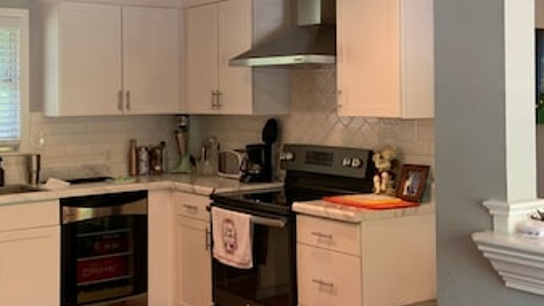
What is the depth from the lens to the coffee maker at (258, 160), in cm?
499.6
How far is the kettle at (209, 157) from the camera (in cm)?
556.6
